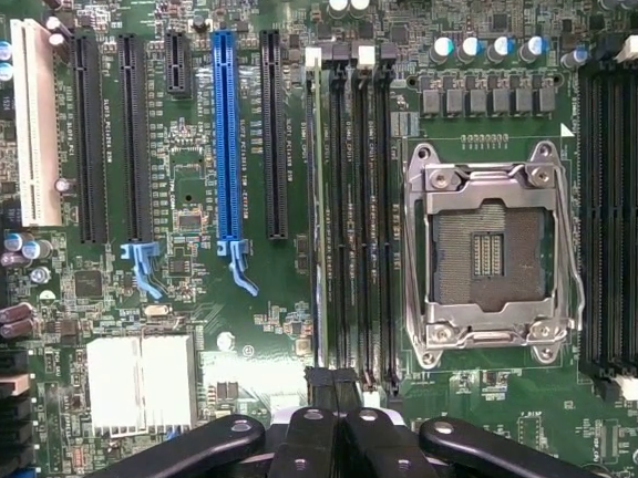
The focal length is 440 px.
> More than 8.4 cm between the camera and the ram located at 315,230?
yes
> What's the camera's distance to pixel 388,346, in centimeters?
20.0 cm
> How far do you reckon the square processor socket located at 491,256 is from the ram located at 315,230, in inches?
3.2 in
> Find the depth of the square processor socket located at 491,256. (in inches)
7.9 in
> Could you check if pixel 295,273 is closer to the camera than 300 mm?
yes
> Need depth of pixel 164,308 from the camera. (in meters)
0.197 m
